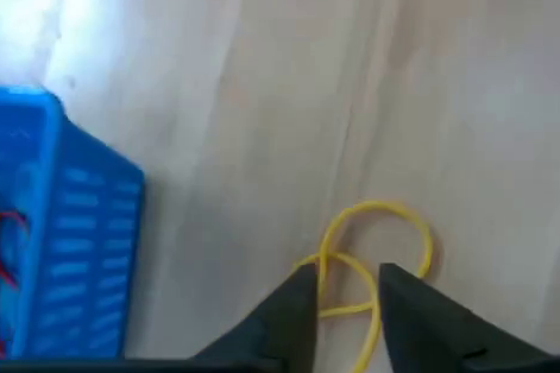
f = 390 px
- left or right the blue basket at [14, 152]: left
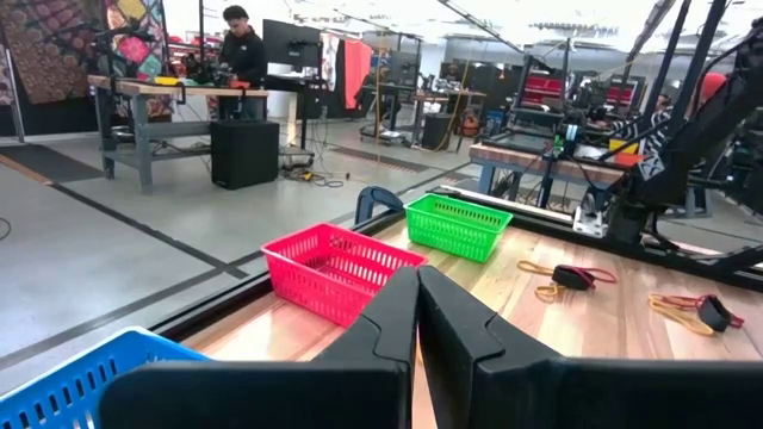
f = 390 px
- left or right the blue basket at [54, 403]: left
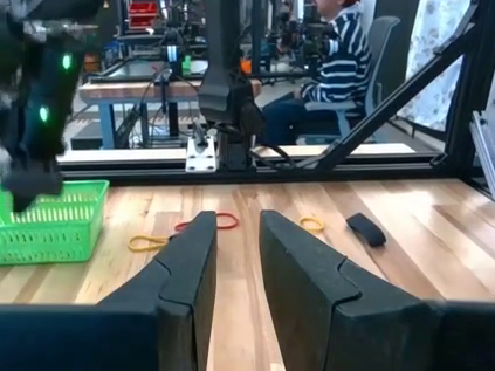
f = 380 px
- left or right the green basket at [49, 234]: left
